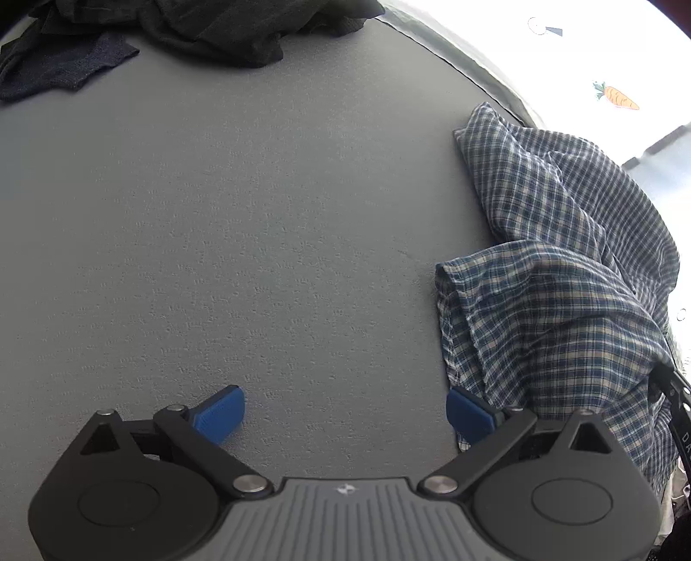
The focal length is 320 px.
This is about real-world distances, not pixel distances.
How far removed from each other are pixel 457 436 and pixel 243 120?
9.44 inches

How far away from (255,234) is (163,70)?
18.3 cm

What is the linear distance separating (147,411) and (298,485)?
0.318 ft

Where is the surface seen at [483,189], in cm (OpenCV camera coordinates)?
(11.3, -10.2, 23.2)

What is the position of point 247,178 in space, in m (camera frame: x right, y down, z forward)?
(-0.056, -0.079, 0.169)

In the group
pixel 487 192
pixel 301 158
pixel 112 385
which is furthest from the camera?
pixel 487 192

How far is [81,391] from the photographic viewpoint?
108mm

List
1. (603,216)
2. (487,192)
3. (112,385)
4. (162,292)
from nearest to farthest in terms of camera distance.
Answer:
(112,385)
(162,292)
(487,192)
(603,216)

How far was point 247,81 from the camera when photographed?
7.60 inches

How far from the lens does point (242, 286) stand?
0.496 ft

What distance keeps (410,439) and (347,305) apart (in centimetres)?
7.8

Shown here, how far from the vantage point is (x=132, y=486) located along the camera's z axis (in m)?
0.05

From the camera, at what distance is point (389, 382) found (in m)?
0.16

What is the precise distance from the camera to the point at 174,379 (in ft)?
0.42

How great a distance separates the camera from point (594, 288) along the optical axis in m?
0.16

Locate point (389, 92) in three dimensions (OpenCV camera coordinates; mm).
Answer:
(41, -205, 245)

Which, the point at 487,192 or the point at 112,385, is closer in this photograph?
the point at 112,385

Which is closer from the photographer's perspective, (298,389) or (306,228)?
(298,389)

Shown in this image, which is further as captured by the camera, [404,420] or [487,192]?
[487,192]

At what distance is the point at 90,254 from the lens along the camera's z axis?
0.411 feet

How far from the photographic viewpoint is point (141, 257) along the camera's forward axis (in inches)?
5.34

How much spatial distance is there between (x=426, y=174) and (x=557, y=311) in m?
0.14

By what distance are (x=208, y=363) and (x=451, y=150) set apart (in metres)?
0.25
